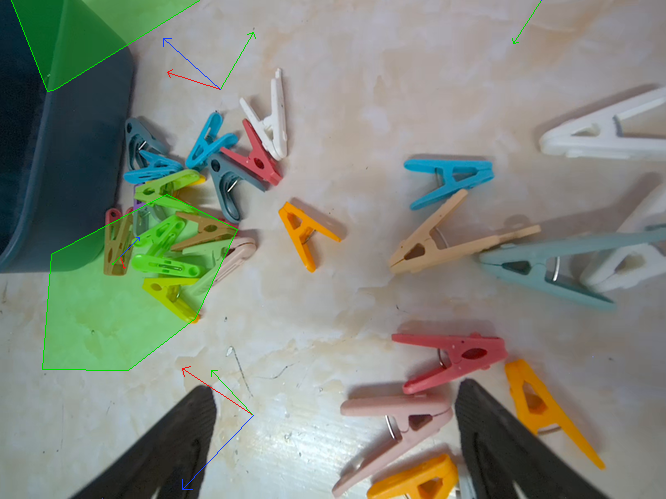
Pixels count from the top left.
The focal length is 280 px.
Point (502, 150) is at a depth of 0.168 metres.
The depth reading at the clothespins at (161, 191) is 0.226 metres.
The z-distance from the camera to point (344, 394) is 0.178 metres.
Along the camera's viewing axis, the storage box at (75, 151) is 0.225 metres out.
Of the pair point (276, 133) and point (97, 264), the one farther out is point (97, 264).
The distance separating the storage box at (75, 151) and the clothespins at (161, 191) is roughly 0.074 metres.
